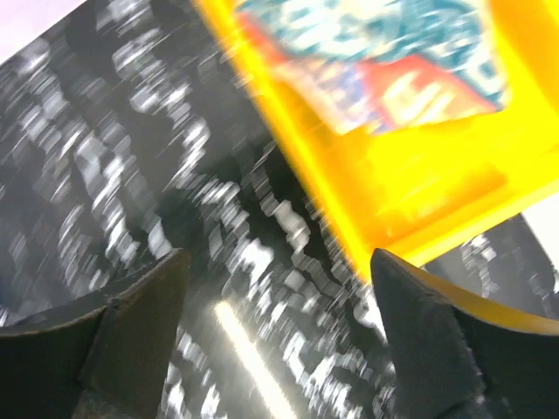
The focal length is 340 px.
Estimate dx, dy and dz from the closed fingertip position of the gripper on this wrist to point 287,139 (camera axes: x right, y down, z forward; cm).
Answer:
(0.6, -8.5, 15.4)

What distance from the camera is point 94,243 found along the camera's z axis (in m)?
0.398

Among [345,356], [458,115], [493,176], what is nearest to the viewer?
[458,115]

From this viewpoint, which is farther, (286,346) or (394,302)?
(286,346)

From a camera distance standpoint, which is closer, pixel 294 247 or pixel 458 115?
pixel 458 115

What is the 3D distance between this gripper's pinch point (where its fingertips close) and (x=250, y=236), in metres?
0.225

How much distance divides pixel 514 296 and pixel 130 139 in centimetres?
44.1

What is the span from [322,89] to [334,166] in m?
0.078

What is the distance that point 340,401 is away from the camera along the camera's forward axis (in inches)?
14.32

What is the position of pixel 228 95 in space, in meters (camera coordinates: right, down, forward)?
(-0.059, -0.128, 0.371)

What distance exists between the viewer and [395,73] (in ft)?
1.036

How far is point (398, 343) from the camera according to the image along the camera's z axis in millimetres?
119

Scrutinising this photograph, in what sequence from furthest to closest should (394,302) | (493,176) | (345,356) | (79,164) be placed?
(79,164) > (345,356) > (493,176) > (394,302)

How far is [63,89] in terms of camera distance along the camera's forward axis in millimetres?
398

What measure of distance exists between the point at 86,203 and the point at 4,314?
0.178m

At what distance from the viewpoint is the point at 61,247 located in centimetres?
40.4

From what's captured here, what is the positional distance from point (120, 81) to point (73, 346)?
391 mm

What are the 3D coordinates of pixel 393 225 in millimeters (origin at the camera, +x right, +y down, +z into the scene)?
(112, 13, 346)

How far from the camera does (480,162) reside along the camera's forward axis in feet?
1.091

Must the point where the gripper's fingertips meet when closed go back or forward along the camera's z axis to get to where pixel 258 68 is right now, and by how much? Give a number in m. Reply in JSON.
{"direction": "forward", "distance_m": 0.155}

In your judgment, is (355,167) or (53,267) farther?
(53,267)

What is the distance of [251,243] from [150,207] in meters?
0.124

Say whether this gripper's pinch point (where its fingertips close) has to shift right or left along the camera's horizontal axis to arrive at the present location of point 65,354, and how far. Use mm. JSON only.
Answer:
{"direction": "left", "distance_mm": 41}

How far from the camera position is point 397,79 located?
315 millimetres

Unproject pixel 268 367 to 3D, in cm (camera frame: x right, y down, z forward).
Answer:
(-1.6, 16.9, 37.3)

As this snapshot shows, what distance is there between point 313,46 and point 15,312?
0.460 meters

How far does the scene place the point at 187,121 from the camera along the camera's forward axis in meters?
0.378
